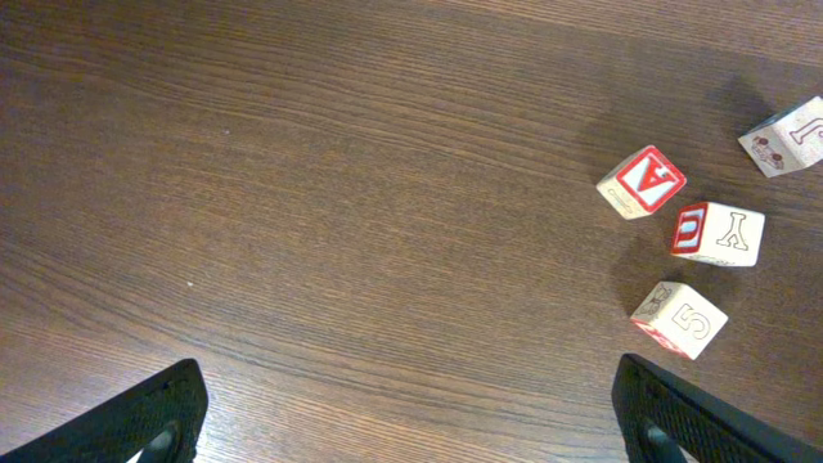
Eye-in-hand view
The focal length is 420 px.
From the camera's perspective, does the plain-faced block @ 675,315 sit right or left of the hand?
(A) right (B) left
=> (A)
Give the horizontal direction the pale end block @ 781,143 has to move in to be centred in the image.
(A) left (B) right
=> (A)
As seen in the frame, should the plain-faced block @ 675,315 be carried up or down to reach the pale end block @ 781,143?
(A) down (B) up
=> (B)
